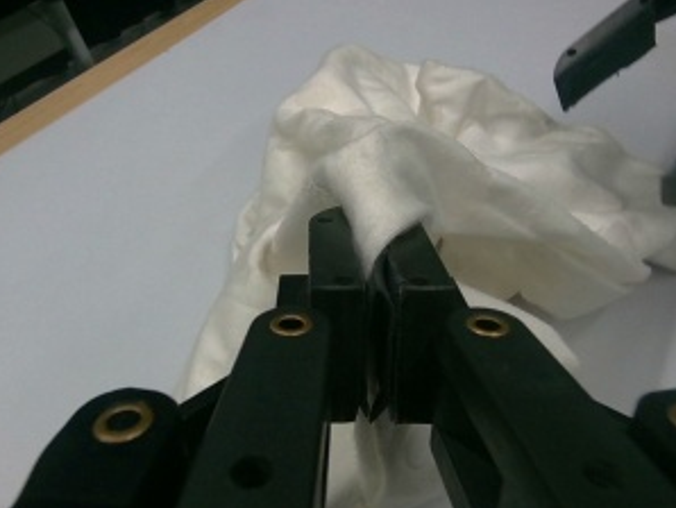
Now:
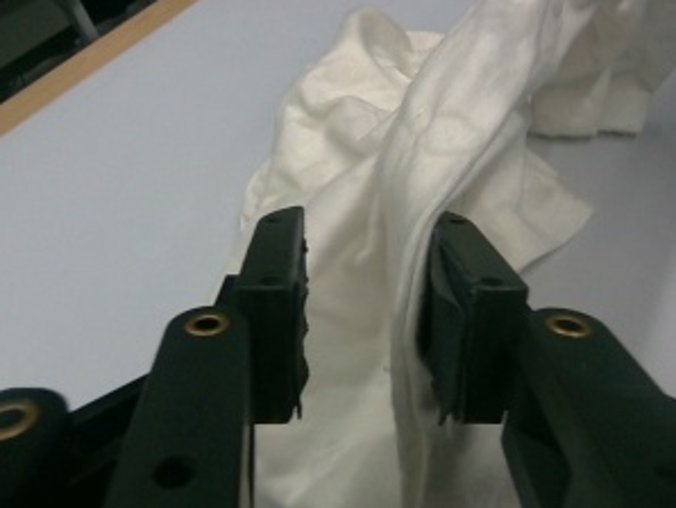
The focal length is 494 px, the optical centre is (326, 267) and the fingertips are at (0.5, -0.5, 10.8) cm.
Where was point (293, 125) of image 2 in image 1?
[277, 152]
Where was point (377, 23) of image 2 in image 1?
[360, 58]
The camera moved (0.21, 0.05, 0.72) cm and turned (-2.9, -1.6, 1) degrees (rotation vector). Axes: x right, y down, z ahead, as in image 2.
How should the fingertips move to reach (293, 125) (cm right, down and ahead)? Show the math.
Same point in image 1: (277, 152)
Lens distortion: small
With the camera's turn undone = (277, 152) rotated by (2.9, 1.6, -1) degrees = (288, 126)
Disparity in x = 288 - 293 = -5 px, too small to triangulate
Depth by eye ≈ 21.5 cm
Right of the camera = (x - centre x) · depth / focal length = (293 - 326) · 21.5 / 494 = -1.4 cm
Down from the camera = (y - centre y) · depth / focal length = (125 - 267) · 21.5 / 494 = -6.2 cm
Offset = (right, down, depth) - fingertips = (-1.4, -6.2, 21.5) - (0.5, -0.5, 10.8) = (-1.9, -5.7, 10.7) cm
Between the fingers? no
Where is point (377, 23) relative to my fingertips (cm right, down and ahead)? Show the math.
Same point in image 1: (360, 58)
Lens distortion: small
With the camera's turn undone = (360, 58) rotated by (2.9, 1.6, -1) degrees = (371, 27)
Disparity in x = 371 - 377 = -6 px, too small to triangulate
Depth by eye ≈ 24.7 cm
Right of the camera = (x - centre x) · depth / focal length = (377 - 326) · 24.7 / 494 = 2.6 cm
Down from the camera = (y - centre y) · depth / focal length = (23 - 267) · 24.7 / 494 = -12.2 cm
Offset = (right, down, depth) - fingertips = (2.6, -12.2, 24.7) - (0.5, -0.5, 10.8) = (2.1, -11.7, 13.9) cm
Between the fingers? no
